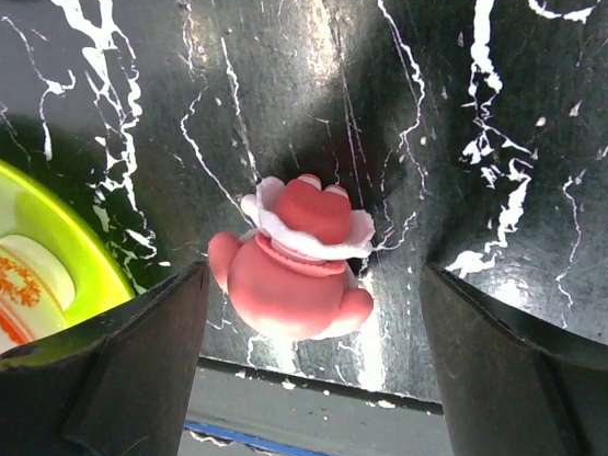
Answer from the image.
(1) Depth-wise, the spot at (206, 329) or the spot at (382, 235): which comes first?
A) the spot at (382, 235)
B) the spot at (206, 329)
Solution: A
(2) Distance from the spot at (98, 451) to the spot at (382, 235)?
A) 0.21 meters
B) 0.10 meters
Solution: B
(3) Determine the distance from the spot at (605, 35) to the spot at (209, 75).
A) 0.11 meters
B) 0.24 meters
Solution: A
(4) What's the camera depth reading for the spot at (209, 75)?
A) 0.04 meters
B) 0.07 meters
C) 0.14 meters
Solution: C
